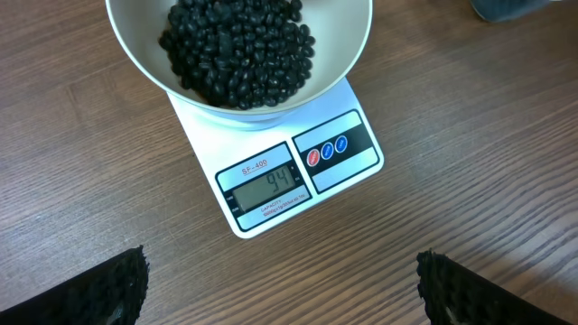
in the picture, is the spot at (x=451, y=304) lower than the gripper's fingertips yes
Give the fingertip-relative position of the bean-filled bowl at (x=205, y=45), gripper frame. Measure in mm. 66 millimeters left / 54 millimeters up / 175 millimeters forward
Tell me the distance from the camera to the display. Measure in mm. 256 millimeters
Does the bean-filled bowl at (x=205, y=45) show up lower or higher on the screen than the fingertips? higher
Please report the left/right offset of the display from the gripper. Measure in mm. 12 millimeters left
